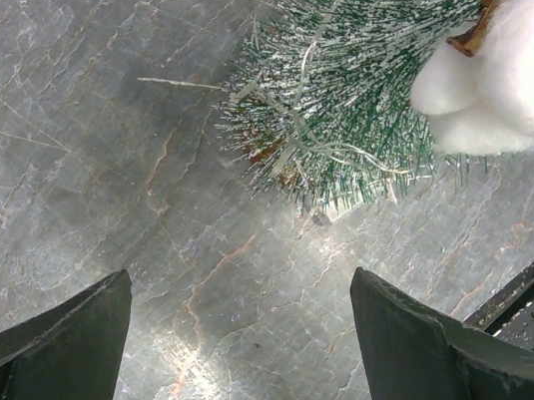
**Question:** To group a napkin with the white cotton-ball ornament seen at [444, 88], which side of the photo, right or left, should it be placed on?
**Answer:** Right.

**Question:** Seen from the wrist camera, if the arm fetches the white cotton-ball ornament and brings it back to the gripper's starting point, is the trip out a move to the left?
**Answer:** No.

